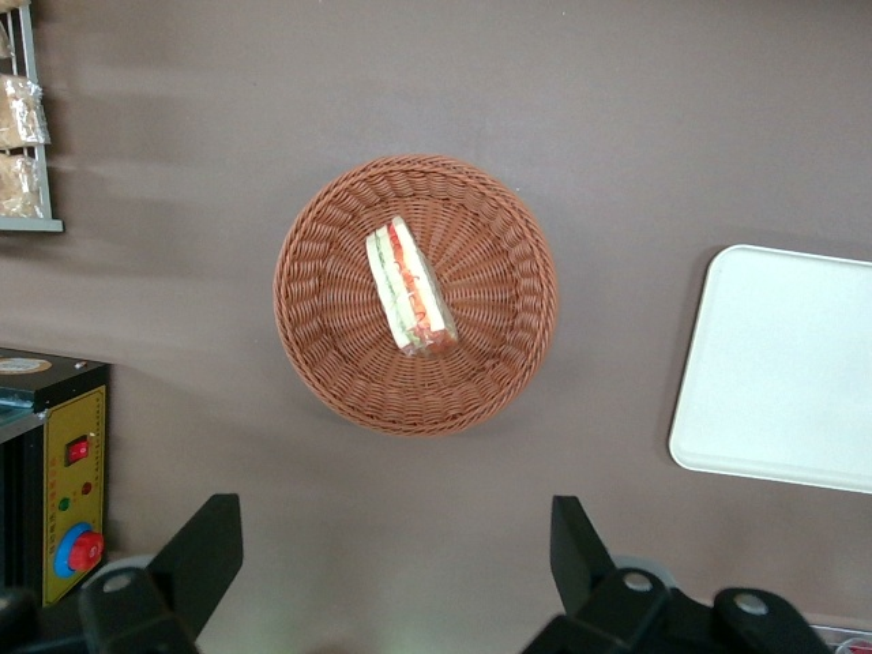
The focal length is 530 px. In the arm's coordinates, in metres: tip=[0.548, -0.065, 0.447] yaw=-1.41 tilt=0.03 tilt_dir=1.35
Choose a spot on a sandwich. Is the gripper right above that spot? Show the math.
Sandwich: at (423, 327)
Spot straight below the gripper: (435, 337)
Error right in the image: about -0.011 m
Error up in the image: about 0.009 m
Image right, in the arm's axes = (cos(yaw), sin(yaw)) = (cos(-1.41), sin(-1.41)) = (0.160, -0.987)
Image up, in the arm's axes = (-sin(yaw), cos(yaw)) = (0.987, 0.160)
Move = error right * image right + error up * image up = -0.011 * (0.160, -0.987) + 0.009 * (0.987, 0.160) = (0.007, 0.012) m
Target = tip + move = (0.548, -0.065) + (0.007, 0.012) = (0.555, -0.053) m
Length of the move = sqrt(0.007^2 + 0.012^2) = 0.014 m
Lined up (within 0.02 m)? 0.014 < 0.02, so yes
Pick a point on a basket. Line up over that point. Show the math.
Basket: at (483, 244)
Spot straight below the gripper: (435, 337)
Error right in the image: about 0.049 m
Error up in the image: about 0.084 m
Image right, in the arm's axes = (cos(yaw), sin(yaw)) = (cos(-1.41), sin(-1.41)) = (0.160, -0.987)
Image up, in the arm's axes = (-sin(yaw), cos(yaw)) = (0.987, 0.160)
Move = error right * image right + error up * image up = 0.049 * (0.160, -0.987) + 0.084 * (0.987, 0.160) = (0.091, -0.035) m
Target = tip + move = (0.548, -0.065) + (0.091, -0.035) = (0.639, -0.100) m
Length of the move = sqrt(0.091^2 + (-0.035)^2) = 0.097 m
Lined up before moving (within 0.02 m)? 0.097 >= 0.02, so no
